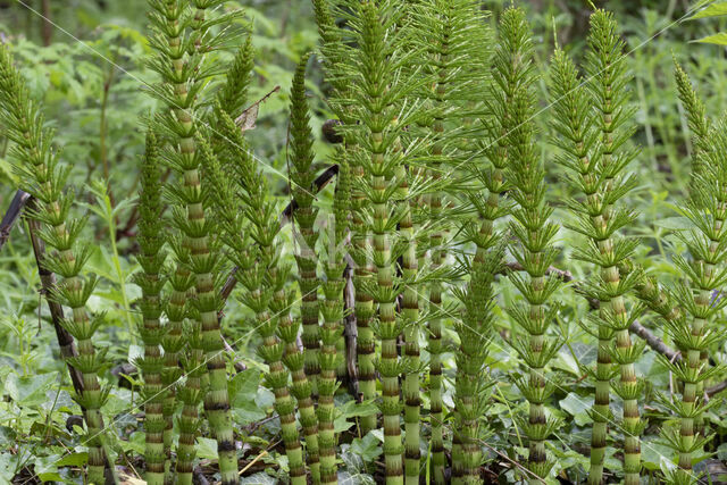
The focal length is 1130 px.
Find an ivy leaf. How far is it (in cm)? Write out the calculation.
Pixel: (247, 396)
Opposite edges: (244, 370), (248, 423)
Span in pixels = sqrt((248 - 244)^2 + (423 - 370)^2) = 53 px
Real span: about 6.1 cm
Depth = focal length * real span / span in pixels = 1130 * 6.1 / 53 = 130.1 cm
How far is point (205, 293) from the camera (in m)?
1.08
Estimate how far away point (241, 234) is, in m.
1.07
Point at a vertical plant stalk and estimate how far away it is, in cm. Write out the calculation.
Pixel: (52, 306)
Opposite edges: (23, 192), (80, 392)
Span in pixels = sqrt((80 - 23)^2 + (392 - 192)^2) = 208 px
Real span: about 22.6 cm
Depth = focal length * real span / span in pixels = 1130 * 22.6 / 208 = 122.8 cm
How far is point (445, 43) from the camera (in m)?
1.15
